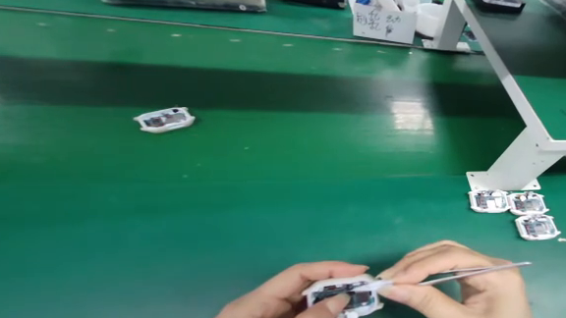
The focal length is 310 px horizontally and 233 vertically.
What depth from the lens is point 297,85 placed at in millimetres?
521

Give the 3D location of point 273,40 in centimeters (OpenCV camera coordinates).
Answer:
(-1.3, -26.8, 60.8)

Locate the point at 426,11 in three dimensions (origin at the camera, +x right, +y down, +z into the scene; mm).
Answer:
(251, -386, 562)

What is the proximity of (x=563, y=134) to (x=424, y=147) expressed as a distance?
191mm

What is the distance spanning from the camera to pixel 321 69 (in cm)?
54.7

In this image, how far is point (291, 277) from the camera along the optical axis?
0.228m

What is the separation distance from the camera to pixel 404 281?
0.608 ft

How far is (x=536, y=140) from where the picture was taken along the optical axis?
22.8 centimetres

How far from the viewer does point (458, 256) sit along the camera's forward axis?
0.570ft

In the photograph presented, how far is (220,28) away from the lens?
0.637 meters

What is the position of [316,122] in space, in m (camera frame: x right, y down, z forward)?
(0.041, -0.066, 0.457)

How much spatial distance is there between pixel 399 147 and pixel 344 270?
0.234 m

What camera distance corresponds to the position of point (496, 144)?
0.360 metres

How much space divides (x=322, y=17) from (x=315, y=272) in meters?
0.635

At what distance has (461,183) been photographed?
341 mm
